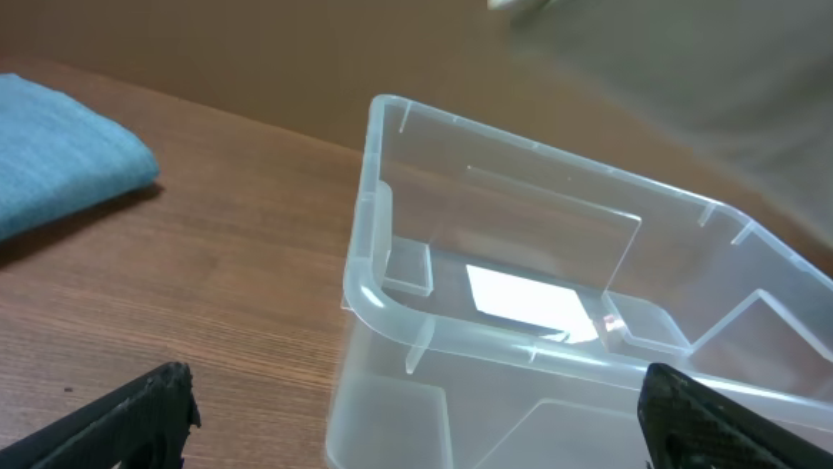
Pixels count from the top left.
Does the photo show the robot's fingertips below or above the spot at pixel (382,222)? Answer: Below.
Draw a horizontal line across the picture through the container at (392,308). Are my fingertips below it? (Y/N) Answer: Y.
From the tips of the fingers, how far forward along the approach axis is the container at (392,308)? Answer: Roughly 0.068 meters.
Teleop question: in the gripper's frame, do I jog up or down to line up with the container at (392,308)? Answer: Down.
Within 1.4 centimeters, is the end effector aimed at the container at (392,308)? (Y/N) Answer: N.
